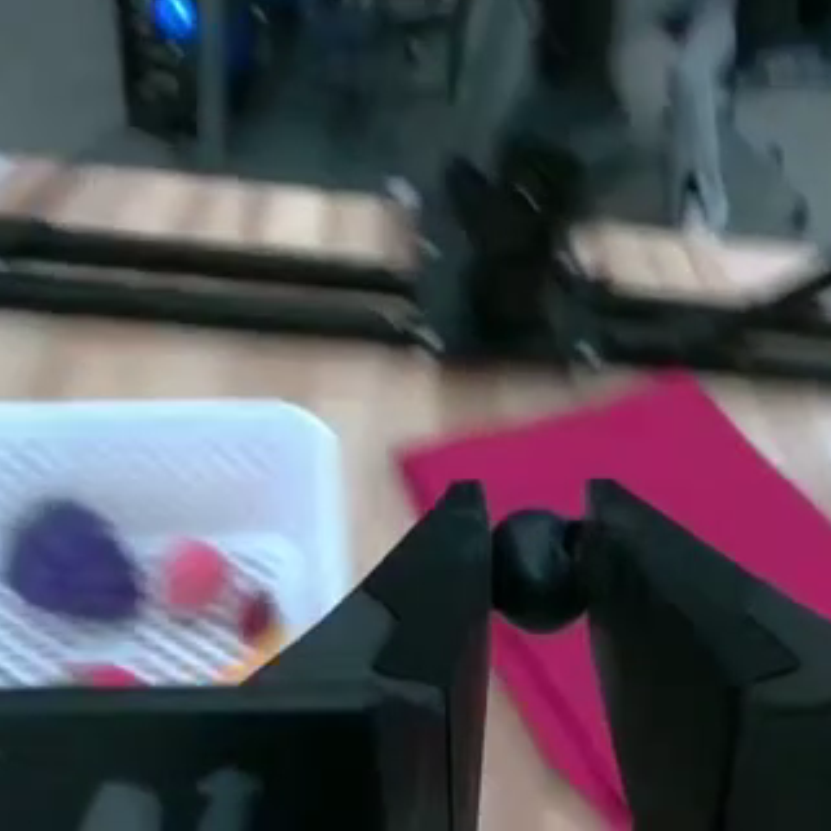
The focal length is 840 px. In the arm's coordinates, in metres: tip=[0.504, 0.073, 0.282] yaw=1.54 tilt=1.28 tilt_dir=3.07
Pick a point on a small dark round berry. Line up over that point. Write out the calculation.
Small dark round berry: pixel (539, 565)
Going straight down, the gripper lands at: (531, 519)
Offset right in the image: about 0.000 m
Offset up in the image: about -0.009 m
Image right, in the arm's axes = (cos(yaw), sin(yaw)) = (cos(1.54), sin(1.54)) = (0.031, 1.000)
Image up, in the arm's axes = (-sin(yaw), cos(yaw)) = (-1.000, 0.031)
Move = offset right * image right + offset up * image up = 0.000 * (0.031, 1.000) + (-0.009) * (-1.000, 0.031) = (0.009, 0.000) m
Target = tip + move = (0.504, 0.073) + (0.009, 0.000) = (0.513, 0.073) m
Length of the move = sqrt(0.009^2 + 0.000^2) = 0.009 m
Lined up to begin with (within 0.02 m)? 0.009 < 0.02, so yes
